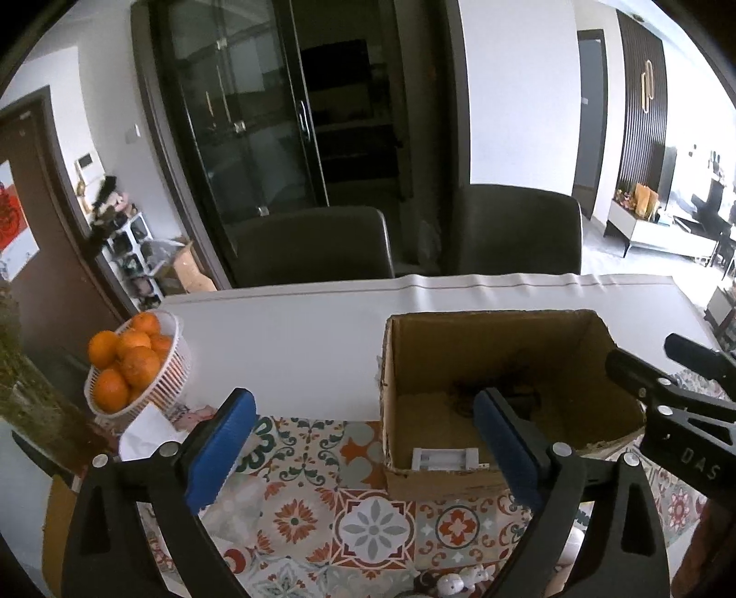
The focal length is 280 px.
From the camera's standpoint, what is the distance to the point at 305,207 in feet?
4.680

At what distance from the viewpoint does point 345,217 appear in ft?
1.842

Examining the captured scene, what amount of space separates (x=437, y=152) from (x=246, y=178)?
3.331ft

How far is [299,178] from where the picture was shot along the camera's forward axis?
51.52 inches

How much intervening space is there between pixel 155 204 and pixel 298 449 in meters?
1.707

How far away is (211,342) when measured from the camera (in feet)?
1.603

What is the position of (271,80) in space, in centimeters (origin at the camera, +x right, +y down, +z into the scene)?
(-43.4, -108.3, 93.3)

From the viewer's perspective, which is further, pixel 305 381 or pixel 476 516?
pixel 305 381

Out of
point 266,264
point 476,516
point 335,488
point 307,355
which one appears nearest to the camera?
point 476,516

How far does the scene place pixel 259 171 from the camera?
128.1 cm

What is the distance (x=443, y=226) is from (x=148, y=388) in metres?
1.569

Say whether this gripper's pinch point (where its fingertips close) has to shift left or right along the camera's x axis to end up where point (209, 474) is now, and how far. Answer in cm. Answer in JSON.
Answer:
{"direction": "left", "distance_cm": 4.7}

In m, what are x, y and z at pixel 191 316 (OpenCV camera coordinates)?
(-0.394, 0.007, 0.556)

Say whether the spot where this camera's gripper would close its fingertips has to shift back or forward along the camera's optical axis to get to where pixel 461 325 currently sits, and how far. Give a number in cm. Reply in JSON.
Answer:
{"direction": "forward", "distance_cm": 13.6}

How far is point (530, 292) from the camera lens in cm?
47.9

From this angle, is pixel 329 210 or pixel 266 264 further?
pixel 266 264

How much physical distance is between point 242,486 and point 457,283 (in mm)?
495

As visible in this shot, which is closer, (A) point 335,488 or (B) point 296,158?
(A) point 335,488

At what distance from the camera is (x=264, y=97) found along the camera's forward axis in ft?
3.265

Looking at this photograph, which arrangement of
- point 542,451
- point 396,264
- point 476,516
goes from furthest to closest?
point 396,264 → point 476,516 → point 542,451

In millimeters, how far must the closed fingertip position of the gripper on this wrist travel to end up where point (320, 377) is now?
292

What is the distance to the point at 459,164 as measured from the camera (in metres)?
1.094

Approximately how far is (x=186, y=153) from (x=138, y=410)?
147.4 cm

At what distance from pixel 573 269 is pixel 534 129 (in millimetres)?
807

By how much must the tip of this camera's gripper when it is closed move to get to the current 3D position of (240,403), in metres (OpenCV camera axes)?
(-0.047, 0.000, -0.033)

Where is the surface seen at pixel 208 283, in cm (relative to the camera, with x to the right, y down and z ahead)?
(-102.2, -19.5, 164.6)

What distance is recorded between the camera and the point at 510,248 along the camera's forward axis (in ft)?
2.134
